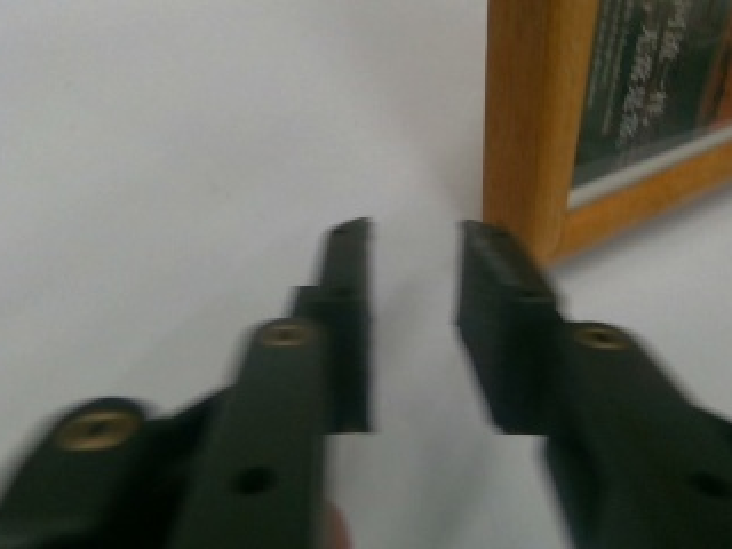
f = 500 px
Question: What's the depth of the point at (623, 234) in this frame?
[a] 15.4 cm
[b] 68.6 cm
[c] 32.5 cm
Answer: [a] 15.4 cm

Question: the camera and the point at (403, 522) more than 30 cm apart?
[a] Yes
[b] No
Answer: [b] No

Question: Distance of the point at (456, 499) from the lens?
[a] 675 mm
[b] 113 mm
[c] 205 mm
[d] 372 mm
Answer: [b] 113 mm

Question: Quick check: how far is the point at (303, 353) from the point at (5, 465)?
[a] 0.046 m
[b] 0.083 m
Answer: [b] 0.083 m

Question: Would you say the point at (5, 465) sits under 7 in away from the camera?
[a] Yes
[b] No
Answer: [a] Yes

